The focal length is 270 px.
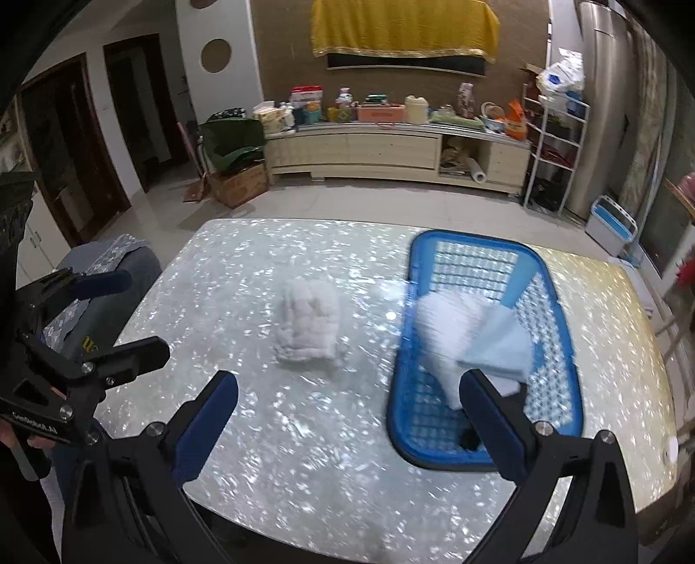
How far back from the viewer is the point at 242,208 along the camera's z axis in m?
1.57

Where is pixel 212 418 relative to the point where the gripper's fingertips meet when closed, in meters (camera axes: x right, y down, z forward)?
(-0.051, 0.008, -0.049)

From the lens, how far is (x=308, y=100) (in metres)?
1.33

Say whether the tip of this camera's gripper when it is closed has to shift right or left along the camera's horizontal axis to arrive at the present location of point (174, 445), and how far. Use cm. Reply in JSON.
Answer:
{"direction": "left", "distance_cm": 5.2}

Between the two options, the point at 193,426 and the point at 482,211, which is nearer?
the point at 193,426

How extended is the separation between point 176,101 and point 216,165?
2361 mm

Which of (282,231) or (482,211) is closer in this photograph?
(282,231)

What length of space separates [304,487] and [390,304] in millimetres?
294

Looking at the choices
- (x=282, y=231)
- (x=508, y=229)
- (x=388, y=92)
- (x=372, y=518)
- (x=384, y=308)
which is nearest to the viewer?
(x=372, y=518)

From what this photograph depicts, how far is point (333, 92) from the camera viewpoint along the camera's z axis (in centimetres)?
146.4

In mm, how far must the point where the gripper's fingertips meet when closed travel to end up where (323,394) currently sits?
222

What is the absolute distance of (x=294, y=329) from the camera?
37.3 centimetres

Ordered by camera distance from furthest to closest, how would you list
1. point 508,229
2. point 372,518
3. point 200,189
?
point 200,189, point 508,229, point 372,518

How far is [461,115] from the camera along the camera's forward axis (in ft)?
4.04

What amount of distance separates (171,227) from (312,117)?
1.24 meters

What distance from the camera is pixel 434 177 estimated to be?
1.52 m

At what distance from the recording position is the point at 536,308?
0.27 meters

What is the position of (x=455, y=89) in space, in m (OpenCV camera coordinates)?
(0.703, -1.361, 1.264)

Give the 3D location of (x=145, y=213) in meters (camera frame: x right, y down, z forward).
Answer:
(-1.894, -0.762, 1.866)

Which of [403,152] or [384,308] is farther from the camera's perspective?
[403,152]

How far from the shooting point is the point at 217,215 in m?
1.56

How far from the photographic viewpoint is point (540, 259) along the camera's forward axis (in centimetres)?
27.3

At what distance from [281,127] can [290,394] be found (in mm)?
1618

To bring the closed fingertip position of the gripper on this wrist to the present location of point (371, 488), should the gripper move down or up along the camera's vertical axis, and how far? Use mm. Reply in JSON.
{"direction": "down", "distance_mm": 182}

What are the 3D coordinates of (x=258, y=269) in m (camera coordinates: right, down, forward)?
(-0.177, -0.051, 0.499)

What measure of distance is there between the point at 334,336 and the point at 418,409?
15.1 centimetres

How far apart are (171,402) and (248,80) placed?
216.7 cm
